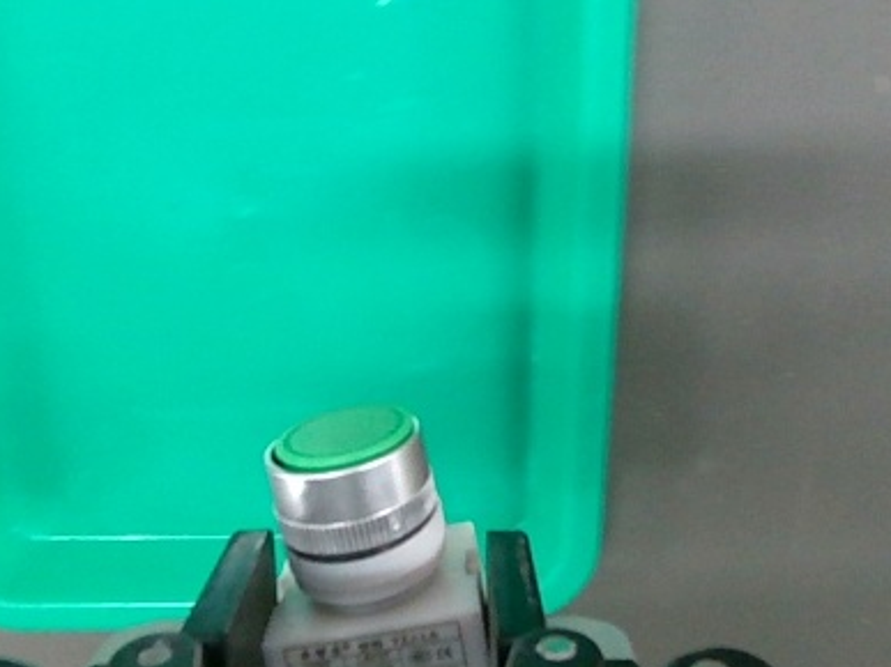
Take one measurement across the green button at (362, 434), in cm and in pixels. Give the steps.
True size ≈ 2.3 cm
Endpoints: (275, 456), (413, 422)
Size in the image = √((413 - 275)² + (456 - 422)²) = 142 px
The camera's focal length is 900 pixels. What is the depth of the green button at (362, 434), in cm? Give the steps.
Distance from the camera = focal length × true size / size in the image = 900 × 2.3 / 142 = 14.6 cm
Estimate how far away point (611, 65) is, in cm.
27.9
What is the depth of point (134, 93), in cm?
30.9
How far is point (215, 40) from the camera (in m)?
0.303
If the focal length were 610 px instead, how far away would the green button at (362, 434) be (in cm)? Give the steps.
Distance from the camera = focal length × true size / size in the image = 610 × 2.3 / 142 = 9.9 cm
